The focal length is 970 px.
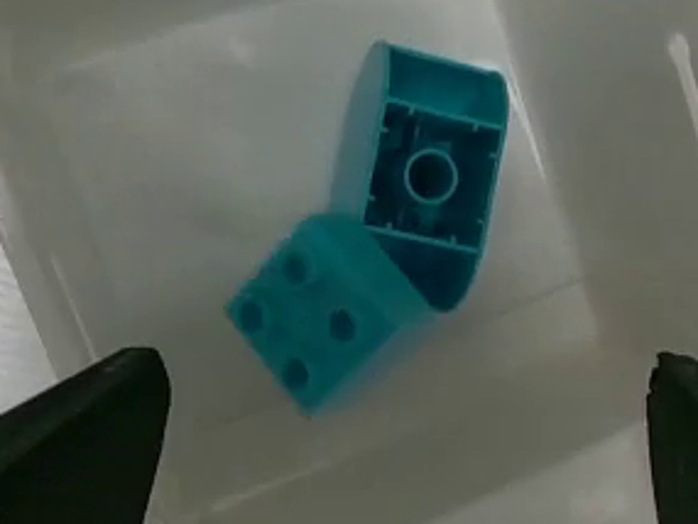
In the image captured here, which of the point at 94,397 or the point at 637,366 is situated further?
the point at 637,366

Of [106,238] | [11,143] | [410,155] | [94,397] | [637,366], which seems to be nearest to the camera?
[94,397]

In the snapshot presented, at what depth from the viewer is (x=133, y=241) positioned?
0.254 meters

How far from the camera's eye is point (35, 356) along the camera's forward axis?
25.2cm

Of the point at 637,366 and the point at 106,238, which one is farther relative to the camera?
the point at 637,366

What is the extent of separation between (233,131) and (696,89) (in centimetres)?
12.0

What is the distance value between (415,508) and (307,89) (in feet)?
0.399

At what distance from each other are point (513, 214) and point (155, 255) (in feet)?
0.330

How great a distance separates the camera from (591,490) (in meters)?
0.287

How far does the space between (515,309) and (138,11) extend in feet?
0.429

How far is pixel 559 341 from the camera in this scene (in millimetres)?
281

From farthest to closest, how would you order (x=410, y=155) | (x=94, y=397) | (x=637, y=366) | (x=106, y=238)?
(x=637, y=366), (x=106, y=238), (x=410, y=155), (x=94, y=397)

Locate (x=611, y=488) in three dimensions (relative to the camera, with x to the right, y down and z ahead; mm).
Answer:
(80, 69, 288)

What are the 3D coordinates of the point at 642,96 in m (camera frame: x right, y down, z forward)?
(0.067, -0.038, 0.214)

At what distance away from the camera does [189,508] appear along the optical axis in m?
0.262

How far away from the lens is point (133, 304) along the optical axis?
25.5 cm

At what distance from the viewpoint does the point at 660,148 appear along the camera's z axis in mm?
214

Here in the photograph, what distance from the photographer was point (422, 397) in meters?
0.274

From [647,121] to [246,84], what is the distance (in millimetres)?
105

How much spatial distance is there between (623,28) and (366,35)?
77mm

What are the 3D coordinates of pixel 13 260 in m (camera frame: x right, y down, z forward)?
(-0.056, 0.000, 0.167)

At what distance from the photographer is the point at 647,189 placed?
22.6cm

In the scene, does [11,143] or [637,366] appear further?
[637,366]
